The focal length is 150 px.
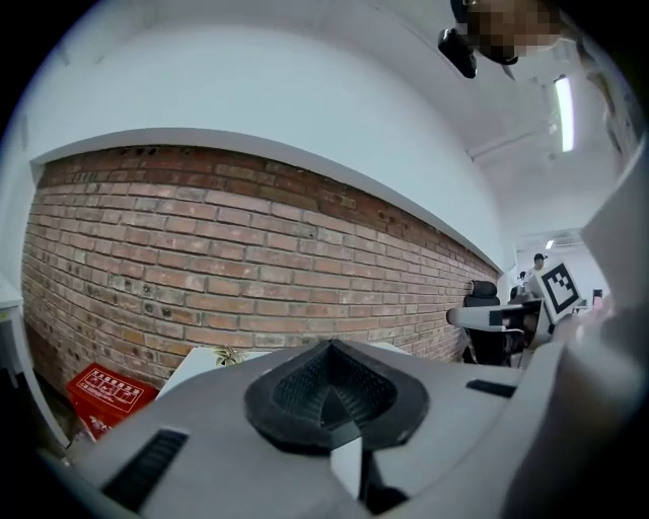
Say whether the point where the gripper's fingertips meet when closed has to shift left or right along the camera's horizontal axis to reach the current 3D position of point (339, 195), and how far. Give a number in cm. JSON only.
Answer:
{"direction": "right", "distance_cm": 4.6}

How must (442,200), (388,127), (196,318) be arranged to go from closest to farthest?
(196,318) → (388,127) → (442,200)

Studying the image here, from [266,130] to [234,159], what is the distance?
0.592 ft

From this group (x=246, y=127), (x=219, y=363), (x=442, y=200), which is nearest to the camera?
(x=219, y=363)

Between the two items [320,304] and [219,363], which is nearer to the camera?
[219,363]

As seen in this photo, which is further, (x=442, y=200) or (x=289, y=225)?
(x=442, y=200)

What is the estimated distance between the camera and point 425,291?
0.823m

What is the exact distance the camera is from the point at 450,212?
0.783 meters

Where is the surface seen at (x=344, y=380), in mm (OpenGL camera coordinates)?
(11, -77, -83)

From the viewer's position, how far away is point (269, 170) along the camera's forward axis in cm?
51.0

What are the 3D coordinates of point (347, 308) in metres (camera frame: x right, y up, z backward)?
(0.084, -0.194, -0.604)

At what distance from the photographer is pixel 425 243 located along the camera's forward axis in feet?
2.785

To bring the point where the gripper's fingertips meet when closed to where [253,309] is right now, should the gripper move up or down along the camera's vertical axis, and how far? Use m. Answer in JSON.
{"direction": "down", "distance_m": 0.108}

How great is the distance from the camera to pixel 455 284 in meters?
1.008

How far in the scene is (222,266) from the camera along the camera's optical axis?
43.7 centimetres

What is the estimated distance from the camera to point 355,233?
643 mm

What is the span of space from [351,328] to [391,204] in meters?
0.652

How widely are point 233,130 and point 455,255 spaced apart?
154.6cm

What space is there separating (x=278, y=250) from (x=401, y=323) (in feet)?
2.295

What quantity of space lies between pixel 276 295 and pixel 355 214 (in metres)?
0.464

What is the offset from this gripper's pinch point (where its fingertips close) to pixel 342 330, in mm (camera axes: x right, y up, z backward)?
(56, -232, -479)

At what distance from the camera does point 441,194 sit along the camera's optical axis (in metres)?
0.746

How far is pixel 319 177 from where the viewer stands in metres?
0.590

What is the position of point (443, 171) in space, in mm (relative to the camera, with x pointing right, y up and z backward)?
(792, 607, -797)

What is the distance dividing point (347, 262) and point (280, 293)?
0.289m

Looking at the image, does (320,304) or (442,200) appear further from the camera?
(442,200)

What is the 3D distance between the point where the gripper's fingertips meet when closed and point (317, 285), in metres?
0.455
